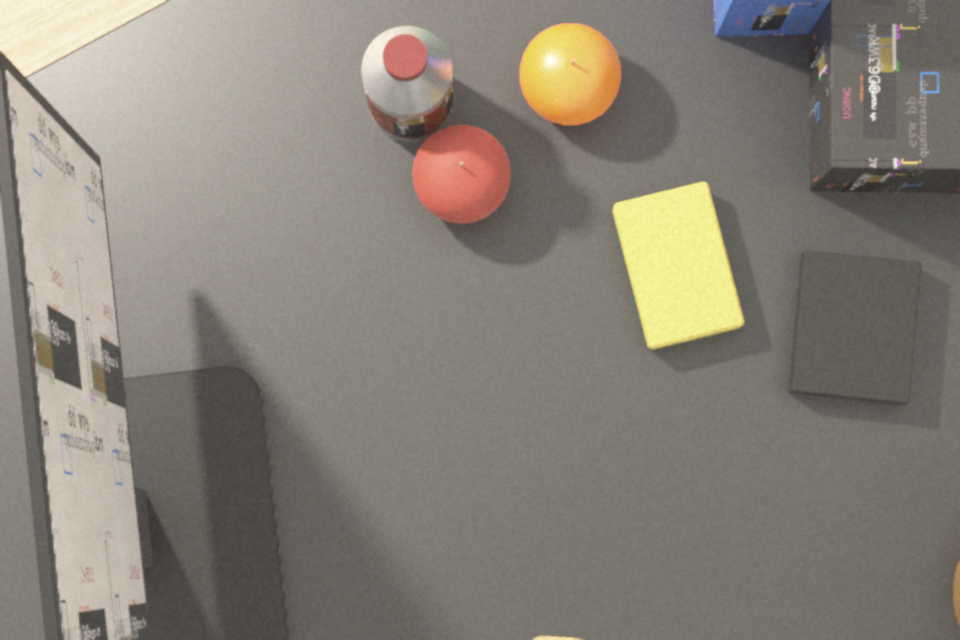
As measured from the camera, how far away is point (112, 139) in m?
1.577

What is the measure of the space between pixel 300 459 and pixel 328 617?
0.116 metres

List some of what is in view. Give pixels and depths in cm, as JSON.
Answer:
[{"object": "bottle", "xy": [408, 83], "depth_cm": 145.6}]

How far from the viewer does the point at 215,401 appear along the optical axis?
154.6 cm

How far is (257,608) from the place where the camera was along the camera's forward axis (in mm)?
1529

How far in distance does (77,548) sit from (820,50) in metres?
0.663

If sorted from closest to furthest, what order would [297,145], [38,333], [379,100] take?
1. [38,333]
2. [379,100]
3. [297,145]

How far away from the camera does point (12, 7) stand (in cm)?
225.6

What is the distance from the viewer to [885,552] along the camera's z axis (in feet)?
5.070

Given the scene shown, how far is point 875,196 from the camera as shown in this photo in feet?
5.164

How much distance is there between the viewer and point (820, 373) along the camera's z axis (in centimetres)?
153.7

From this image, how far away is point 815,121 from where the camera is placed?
1551 millimetres

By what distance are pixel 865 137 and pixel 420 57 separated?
314mm

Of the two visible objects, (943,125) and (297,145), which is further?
(297,145)

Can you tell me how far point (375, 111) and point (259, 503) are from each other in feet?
0.963

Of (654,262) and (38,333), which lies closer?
(38,333)

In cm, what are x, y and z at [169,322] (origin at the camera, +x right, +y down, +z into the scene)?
(-22.7, 0.2, 156.2)

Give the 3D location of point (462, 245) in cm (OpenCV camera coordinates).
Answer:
(-1.3, -5.5, 156.9)
